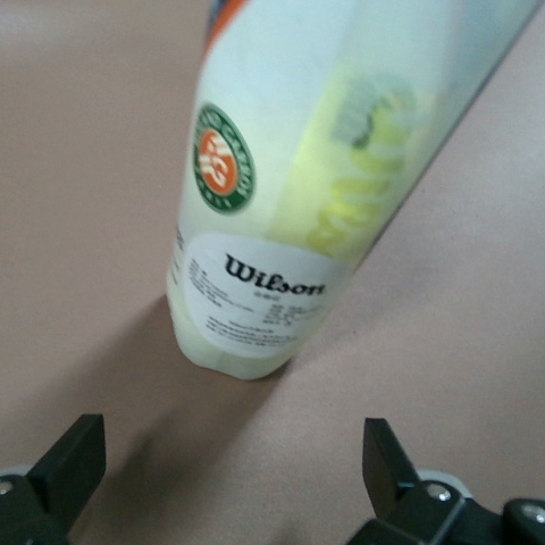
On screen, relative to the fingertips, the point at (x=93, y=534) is lower.
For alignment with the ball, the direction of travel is right.
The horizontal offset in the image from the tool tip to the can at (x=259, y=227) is 10 mm to the right.
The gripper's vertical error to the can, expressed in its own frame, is 79 mm up.
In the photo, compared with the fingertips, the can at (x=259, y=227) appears higher.
